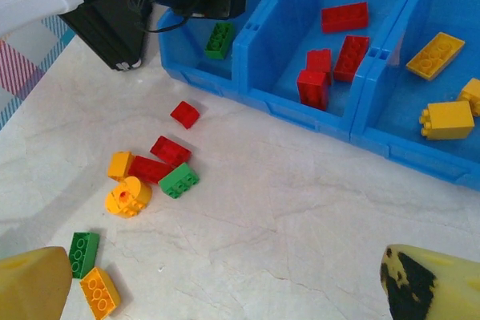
> Quick one: down or up in the image to get the gripper clear of the orange lego near column 101, row 294?
up
> Give the sideways direction in the photo in which the green brick near column 179, row 180 must be moved to align with the gripper.
right
> which way do i move the gripper sideways to get away from the orange lego near column 101, row 294?
right
> State whether the gripper appears to the left or right of the yellow brick near column 440, row 52 in the photo.
left
> Looking at the picture, is the green brick near column 179, row 180 down or up from the orange lego near column 101, row 294? Just say which.
up
> To place the yellow brick near column 440, row 52 at the green brick near column 179, row 180, would a person move it down or up in the picture?
down
